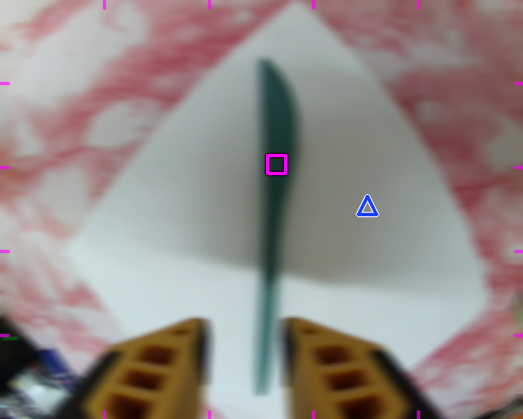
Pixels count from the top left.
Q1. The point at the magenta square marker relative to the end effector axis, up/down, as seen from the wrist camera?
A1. up 4.6 centimeters

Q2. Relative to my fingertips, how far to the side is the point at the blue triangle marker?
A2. right 5.0 centimeters

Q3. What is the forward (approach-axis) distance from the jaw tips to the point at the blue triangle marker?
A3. about 3.7 centimeters

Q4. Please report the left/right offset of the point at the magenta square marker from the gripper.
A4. right 1.0 centimeters

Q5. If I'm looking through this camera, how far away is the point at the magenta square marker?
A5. about 11.1 centimeters

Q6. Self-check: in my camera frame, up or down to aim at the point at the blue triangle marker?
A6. up

